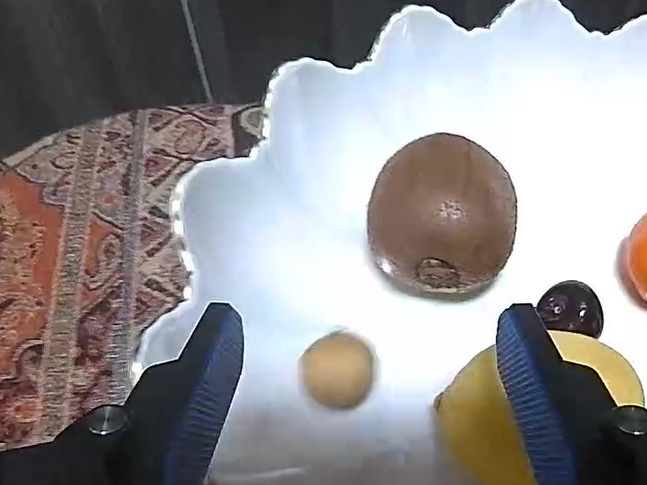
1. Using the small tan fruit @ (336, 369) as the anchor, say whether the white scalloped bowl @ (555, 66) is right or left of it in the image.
Right
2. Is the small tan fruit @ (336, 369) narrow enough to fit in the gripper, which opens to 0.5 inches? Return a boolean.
False
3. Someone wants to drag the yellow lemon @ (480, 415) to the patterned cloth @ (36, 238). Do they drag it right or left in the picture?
Left
